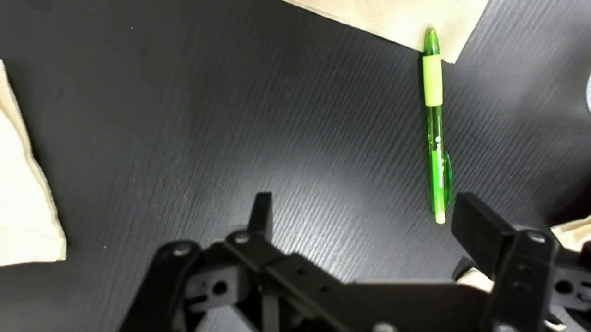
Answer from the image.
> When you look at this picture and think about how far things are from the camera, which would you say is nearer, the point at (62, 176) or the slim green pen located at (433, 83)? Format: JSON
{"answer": "slim green pen located at (433, 83)"}
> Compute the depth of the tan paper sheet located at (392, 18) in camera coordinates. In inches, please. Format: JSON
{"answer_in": 8.3}
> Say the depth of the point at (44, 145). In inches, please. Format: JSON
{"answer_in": 10.5}
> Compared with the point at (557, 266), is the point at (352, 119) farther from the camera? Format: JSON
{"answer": true}
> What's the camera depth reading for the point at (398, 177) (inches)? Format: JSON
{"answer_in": 9.9}
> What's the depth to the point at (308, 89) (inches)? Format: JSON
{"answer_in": 9.2}
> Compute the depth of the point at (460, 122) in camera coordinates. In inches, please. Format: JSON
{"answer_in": 9.2}
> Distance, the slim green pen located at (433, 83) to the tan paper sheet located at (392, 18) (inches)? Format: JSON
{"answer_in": 1.9}
